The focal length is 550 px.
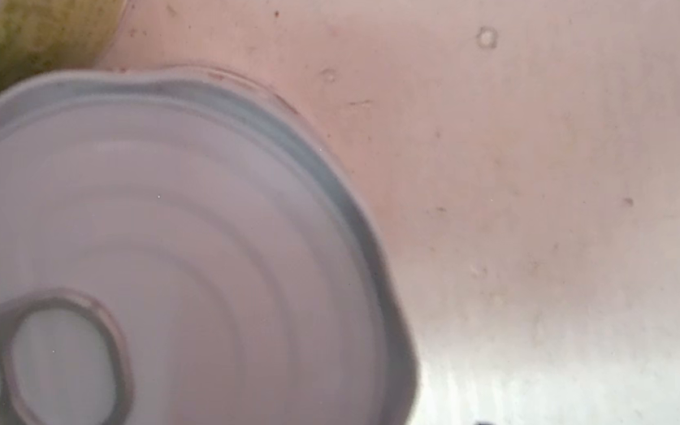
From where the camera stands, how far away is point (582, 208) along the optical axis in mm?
138

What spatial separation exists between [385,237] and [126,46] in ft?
0.241

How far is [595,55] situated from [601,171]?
0.078ft

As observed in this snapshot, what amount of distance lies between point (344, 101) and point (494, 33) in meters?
0.034

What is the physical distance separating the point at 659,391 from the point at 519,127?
6.6 centimetres

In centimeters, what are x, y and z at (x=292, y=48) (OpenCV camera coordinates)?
(-1.1, -3.5, 12.2)

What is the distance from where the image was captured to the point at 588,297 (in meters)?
0.144

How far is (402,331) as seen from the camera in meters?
0.073

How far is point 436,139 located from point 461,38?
2.1 cm

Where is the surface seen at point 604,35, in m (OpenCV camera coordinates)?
(0.054, -0.036, 0.130)

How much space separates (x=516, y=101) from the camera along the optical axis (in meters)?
0.131

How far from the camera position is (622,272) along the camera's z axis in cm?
14.3

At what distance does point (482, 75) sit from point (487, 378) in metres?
0.067

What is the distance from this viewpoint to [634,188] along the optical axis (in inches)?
5.46

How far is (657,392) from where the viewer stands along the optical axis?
5.94 inches

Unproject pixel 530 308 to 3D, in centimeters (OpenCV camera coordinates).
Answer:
(4.1, 2.0, 14.3)

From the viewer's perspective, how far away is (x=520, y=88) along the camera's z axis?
13.0 centimetres

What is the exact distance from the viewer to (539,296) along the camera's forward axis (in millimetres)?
142
